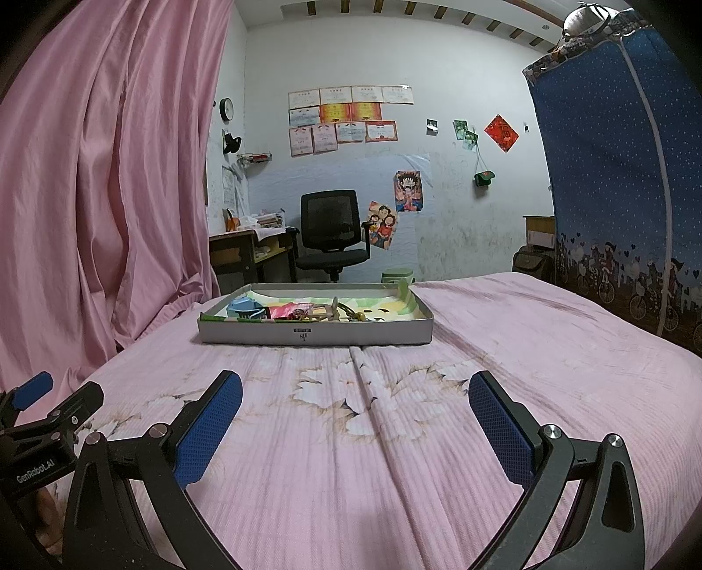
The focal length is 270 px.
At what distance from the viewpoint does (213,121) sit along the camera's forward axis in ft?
4.489

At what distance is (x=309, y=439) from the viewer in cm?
17.7

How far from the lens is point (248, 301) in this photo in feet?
1.380

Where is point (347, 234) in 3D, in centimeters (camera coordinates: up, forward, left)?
(46.9, 204.1, 3.9)

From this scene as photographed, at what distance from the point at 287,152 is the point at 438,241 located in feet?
5.115

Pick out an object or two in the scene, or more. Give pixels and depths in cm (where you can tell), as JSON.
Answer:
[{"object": "blue patterned fabric wardrobe", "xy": [623, 176]}, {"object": "black office chair", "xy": [331, 235], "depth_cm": 202.6}, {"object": "light blue box", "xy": [246, 308], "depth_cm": 40.9}, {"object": "shallow grey cardboard tray", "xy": [316, 336], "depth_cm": 35.1}, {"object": "pink floral bedspread", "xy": [395, 461], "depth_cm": 15.0}, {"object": "pink curtain", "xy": [110, 176]}]

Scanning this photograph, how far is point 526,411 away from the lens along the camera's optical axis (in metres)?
0.070

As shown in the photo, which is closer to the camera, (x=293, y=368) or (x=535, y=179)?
(x=293, y=368)

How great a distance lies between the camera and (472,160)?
6.944 ft

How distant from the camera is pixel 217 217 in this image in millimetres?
1539

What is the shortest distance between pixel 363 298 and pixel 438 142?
7.172 ft

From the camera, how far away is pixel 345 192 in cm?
202.6

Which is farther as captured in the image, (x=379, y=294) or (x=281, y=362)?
(x=379, y=294)

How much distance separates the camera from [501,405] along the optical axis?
76 mm

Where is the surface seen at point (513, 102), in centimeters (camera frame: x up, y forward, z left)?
(208.8, 194.9, -173.0)

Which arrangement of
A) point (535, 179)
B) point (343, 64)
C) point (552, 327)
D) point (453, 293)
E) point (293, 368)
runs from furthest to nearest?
point (535, 179)
point (343, 64)
point (453, 293)
point (552, 327)
point (293, 368)

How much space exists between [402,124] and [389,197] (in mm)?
720

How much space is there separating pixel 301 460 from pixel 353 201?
2.052m
